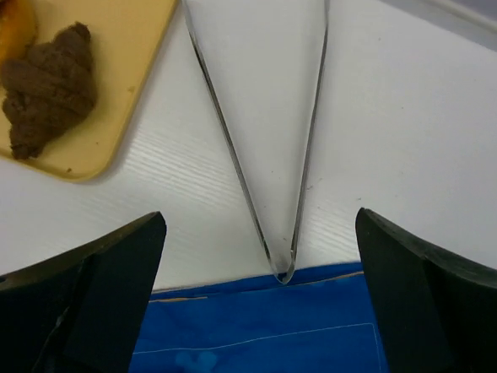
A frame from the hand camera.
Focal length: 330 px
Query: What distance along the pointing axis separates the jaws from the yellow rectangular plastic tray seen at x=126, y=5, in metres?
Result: 0.243 metres
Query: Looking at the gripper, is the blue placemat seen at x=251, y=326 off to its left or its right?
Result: left
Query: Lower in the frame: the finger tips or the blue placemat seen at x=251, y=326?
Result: the blue placemat seen at x=251, y=326
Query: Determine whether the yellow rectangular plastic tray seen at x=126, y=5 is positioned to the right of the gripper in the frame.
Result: no
